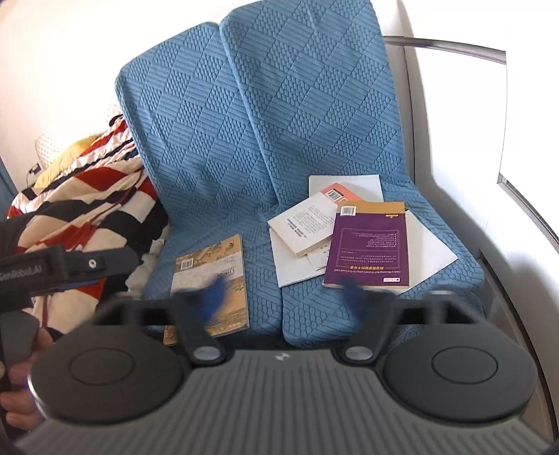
(1) How much distance lies between the spot at pixel (365, 19) and the purple paperback at (370, 242), point to point? (in centimeters) A rough figure will do. Reply in plain English.
Solution: Straight-line distance, the spot at pixel (365, 19) to the purple paperback at (370, 242): 49 centimeters.
(2) Does the spot at pixel (294, 133) lie farther from the camera than the purple paperback at (370, 242)?
Solution: Yep.
(3) What's the depth of the spot at pixel (442, 67) in this frame? (in centimeters) A rough figure will do. Answer in a sentence.
Solution: Along the camera's viewing axis, the spot at pixel (442, 67) is 41 centimeters out.
(4) In terms of distance to the camera, which is greater: the spot at pixel (313, 26) or the spot at pixel (504, 209)? Answer in a sentence.
Solution: Of the spot at pixel (313, 26) and the spot at pixel (504, 209), the camera is farther from the spot at pixel (313, 26).
(5) distance the spot at pixel (294, 133) and the spot at pixel (313, 26)
(in centimeters) A rough figure will do. Answer in a sentence.
Solution: Taking depth into account, the spot at pixel (294, 133) and the spot at pixel (313, 26) are 26 centimeters apart.
(6) depth check: the spot at pixel (364, 77) beyond the spot at pixel (492, 202)?
Solution: Yep.
